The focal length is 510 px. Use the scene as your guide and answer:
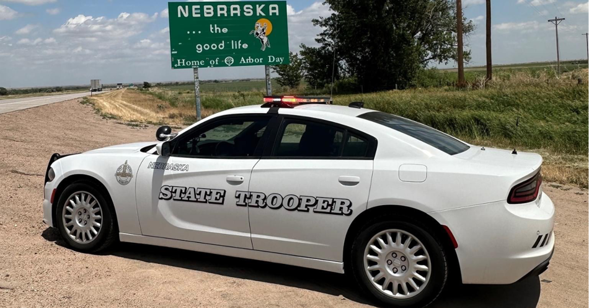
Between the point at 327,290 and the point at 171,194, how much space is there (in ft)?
5.43

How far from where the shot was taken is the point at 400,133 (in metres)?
4.18

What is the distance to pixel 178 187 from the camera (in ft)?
15.3

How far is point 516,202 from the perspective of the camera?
144 inches

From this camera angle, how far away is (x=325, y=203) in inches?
161

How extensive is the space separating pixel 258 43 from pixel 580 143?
939cm

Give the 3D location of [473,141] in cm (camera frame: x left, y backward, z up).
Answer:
(-503, -1440, 36)

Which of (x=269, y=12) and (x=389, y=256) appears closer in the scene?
(x=389, y=256)

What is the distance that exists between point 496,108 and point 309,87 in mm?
33162

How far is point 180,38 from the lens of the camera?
49.1ft

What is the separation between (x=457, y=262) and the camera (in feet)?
12.4

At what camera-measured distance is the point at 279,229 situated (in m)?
4.29

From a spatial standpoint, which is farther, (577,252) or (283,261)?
(577,252)

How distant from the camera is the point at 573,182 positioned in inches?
347

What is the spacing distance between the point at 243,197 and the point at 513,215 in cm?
213

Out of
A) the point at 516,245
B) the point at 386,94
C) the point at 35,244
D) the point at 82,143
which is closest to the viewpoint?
the point at 516,245

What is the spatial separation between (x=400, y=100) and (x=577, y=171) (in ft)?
35.9

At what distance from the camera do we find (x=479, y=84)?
26.5 m

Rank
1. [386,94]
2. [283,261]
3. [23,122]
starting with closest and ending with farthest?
[283,261]
[23,122]
[386,94]

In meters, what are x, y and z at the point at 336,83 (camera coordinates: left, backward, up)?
(-3.96, -47.81, 6.57)

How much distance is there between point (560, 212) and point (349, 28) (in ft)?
123

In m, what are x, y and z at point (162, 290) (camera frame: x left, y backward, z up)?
(1.10, -4.27, -1.14)
